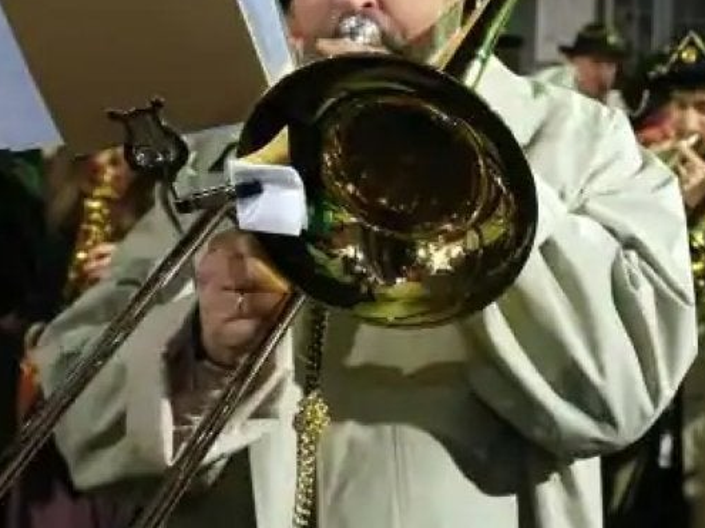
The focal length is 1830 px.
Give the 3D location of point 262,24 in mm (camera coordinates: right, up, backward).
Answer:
(-112, 299, -2297)

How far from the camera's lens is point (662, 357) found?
8.31 feet

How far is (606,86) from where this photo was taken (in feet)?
30.9

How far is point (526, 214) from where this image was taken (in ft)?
7.45

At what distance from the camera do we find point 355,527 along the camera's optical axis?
252 cm

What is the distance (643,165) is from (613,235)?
0.23m

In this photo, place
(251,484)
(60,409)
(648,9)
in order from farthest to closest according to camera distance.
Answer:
(648,9)
(251,484)
(60,409)

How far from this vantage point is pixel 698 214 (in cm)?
564

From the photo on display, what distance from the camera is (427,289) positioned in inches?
90.2

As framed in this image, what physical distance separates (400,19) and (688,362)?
0.65 m

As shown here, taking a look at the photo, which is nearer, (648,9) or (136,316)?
(136,316)

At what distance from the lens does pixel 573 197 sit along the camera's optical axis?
260cm

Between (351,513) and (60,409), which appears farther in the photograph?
(351,513)

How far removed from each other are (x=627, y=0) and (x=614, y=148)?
14.1 metres

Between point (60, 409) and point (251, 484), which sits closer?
point (60, 409)

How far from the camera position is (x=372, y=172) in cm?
235

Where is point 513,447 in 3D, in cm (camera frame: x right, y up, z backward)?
(23, -26, -258)

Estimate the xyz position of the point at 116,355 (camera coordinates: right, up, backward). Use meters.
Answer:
(-0.31, -0.12, -2.49)

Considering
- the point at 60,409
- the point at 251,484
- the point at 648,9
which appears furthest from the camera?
the point at 648,9

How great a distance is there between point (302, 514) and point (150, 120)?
0.58m

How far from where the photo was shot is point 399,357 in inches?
101

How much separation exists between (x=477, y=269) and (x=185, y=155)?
1.31 ft

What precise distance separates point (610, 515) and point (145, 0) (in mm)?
3848
